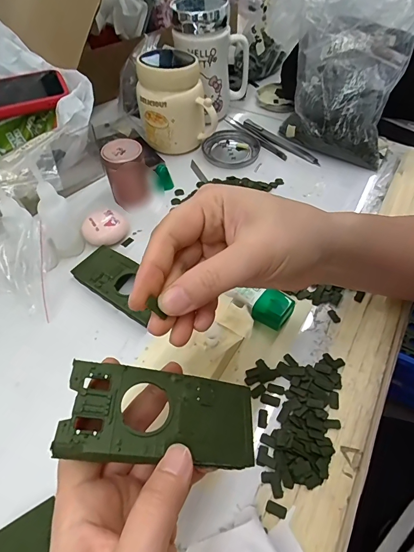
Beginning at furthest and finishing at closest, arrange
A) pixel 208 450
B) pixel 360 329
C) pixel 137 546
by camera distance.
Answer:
pixel 360 329, pixel 208 450, pixel 137 546

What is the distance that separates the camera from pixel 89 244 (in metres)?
0.389

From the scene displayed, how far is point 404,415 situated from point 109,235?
100.5 cm

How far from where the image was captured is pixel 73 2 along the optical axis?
0.458 m

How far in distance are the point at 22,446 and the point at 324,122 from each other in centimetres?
47.3

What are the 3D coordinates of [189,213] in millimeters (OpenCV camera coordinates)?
(-10, -35, 194)

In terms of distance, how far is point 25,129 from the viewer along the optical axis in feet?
1.401

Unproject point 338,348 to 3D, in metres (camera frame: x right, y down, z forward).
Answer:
(0.119, 0.066, 0.311)

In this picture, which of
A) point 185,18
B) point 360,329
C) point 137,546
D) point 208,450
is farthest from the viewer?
point 185,18

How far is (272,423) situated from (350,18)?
0.498m

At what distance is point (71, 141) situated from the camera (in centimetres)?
41.1

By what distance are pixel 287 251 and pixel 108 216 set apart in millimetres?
257

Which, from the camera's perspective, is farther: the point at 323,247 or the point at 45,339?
the point at 45,339

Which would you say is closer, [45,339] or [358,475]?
[358,475]

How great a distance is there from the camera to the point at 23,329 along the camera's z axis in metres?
0.331

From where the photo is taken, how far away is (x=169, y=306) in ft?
0.590

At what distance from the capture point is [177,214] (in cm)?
19.0

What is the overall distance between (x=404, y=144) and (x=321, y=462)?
0.453 meters

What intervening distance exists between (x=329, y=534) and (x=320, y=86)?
0.476m

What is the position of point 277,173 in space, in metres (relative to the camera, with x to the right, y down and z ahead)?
(0.094, -0.136, 0.463)

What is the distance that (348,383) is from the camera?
0.959 ft

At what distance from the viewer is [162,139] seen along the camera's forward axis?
46.7cm

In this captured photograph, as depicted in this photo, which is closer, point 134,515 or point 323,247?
point 134,515
